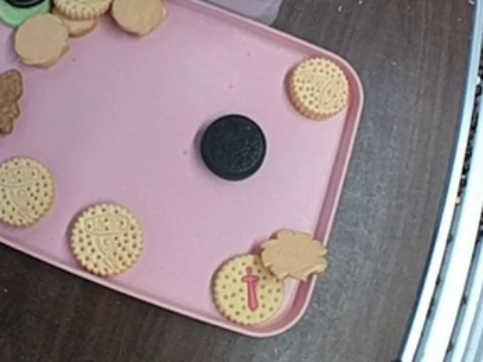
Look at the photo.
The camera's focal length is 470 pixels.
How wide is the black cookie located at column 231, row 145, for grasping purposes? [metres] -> About 0.045 m
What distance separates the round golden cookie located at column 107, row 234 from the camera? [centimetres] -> About 29.6 cm
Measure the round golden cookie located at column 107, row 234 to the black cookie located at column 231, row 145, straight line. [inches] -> About 4.1 in
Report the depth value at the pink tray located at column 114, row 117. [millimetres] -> About 326 mm
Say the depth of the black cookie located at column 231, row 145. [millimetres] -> About 325 mm
